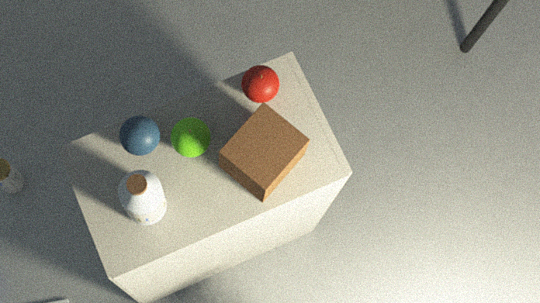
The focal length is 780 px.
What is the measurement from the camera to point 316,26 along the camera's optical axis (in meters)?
1.982

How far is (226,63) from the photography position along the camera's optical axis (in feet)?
6.365

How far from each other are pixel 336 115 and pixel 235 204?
70.2 centimetres

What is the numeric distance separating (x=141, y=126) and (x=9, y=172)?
1.973 feet

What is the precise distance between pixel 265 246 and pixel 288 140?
0.548 m

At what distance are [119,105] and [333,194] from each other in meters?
0.703

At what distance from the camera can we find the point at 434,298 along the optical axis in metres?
1.816

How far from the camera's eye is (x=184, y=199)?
50.21 inches

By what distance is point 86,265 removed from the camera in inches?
70.30

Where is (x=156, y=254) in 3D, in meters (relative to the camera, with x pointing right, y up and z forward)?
(-0.183, -0.166, 1.248)

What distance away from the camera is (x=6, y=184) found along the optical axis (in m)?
1.736

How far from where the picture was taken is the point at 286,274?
5.936 feet

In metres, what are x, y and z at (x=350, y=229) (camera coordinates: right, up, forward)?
(0.189, -0.185, 1.847)

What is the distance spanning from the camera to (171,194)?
4.186ft

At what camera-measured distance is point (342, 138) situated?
6.255 feet

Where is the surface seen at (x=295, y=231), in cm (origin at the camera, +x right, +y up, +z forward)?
(5.7, -17.5, 170.4)
